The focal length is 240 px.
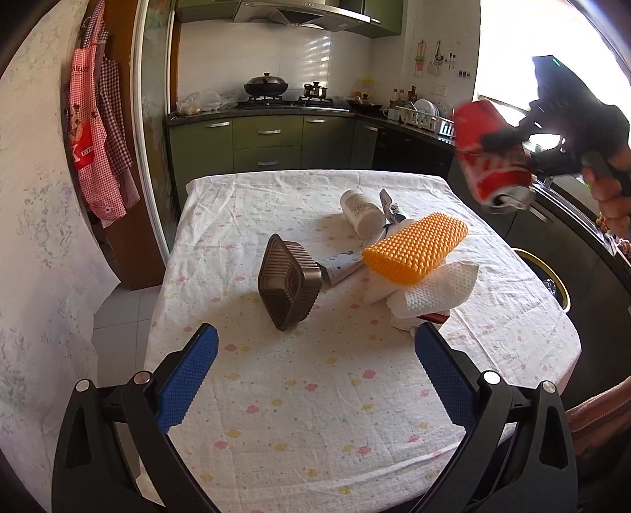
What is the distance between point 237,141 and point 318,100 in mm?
739

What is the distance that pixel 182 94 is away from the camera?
1.32 meters

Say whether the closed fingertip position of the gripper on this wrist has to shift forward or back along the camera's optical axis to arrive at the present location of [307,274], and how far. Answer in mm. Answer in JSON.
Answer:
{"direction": "forward", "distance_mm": 56}

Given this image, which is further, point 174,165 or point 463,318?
point 174,165

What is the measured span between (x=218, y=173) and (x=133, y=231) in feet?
2.33

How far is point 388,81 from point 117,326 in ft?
8.43

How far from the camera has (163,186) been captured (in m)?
1.08

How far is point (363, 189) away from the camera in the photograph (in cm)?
48.5

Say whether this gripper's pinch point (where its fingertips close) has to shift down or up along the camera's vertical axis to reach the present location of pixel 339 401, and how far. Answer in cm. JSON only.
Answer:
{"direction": "down", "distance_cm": 7.5}

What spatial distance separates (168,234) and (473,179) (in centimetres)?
131.5

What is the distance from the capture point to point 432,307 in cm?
18.6

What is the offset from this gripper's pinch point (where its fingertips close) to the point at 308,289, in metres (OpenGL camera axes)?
(-0.003, 0.012, -0.059)

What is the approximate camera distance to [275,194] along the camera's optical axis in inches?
16.73

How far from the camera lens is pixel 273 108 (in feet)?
4.28

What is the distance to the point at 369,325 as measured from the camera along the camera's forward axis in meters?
0.23

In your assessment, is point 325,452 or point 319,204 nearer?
point 325,452

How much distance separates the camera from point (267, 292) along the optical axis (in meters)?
0.23

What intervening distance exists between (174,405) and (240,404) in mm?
109

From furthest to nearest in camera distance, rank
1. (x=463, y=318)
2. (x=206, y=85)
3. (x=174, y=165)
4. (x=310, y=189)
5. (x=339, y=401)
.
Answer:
(x=206, y=85), (x=174, y=165), (x=310, y=189), (x=463, y=318), (x=339, y=401)

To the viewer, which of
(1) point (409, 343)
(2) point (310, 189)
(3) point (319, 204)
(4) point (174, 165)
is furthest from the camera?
(4) point (174, 165)

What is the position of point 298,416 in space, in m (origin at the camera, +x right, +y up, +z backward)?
(-0.011, -0.116, -0.153)

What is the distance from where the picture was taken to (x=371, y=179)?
0.50m

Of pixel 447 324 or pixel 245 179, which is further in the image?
pixel 245 179

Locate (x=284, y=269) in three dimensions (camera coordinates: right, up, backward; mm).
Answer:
(-24, -8, -203)

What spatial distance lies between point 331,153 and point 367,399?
169.1 cm

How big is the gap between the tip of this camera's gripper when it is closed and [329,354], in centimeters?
8.3

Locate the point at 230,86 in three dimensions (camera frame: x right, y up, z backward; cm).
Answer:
(-63.6, 134.1, -144.0)
